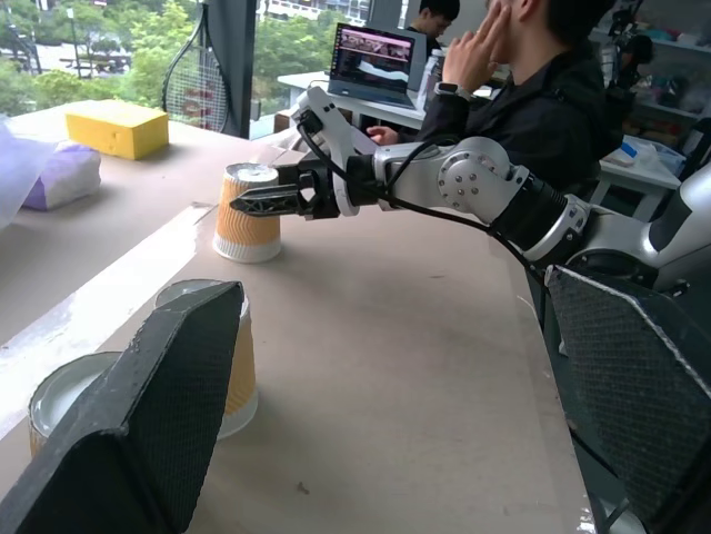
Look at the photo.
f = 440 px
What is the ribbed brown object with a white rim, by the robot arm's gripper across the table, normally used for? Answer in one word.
Drinking
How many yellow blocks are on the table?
There is one yellow block on the table.
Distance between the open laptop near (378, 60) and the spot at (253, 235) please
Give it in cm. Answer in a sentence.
Measured point to point, the open laptop near (378, 60) and the spot at (253, 235) are 116.1 centimeters apart.
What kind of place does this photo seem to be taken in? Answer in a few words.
A workspace or lab with large windows
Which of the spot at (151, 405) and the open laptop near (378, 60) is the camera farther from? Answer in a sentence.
Checking the spot at (151, 405) against the open laptop near (378, 60), the farther from the camera turns out to be the open laptop near (378, 60).
